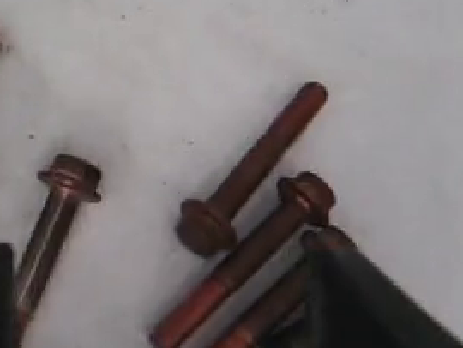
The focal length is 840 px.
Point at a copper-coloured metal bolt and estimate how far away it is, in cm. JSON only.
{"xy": [307, 196], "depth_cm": 27.0}
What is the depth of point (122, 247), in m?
0.263
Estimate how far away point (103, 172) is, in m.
0.268
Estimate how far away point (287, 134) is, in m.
0.281
